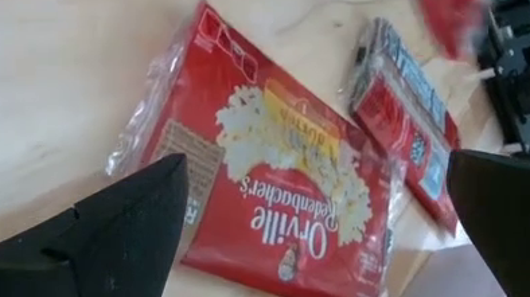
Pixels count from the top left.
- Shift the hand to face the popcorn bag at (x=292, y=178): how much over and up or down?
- 0.00 metres left, then 0.06 metres down
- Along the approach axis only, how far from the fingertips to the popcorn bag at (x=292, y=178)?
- 0.10 metres
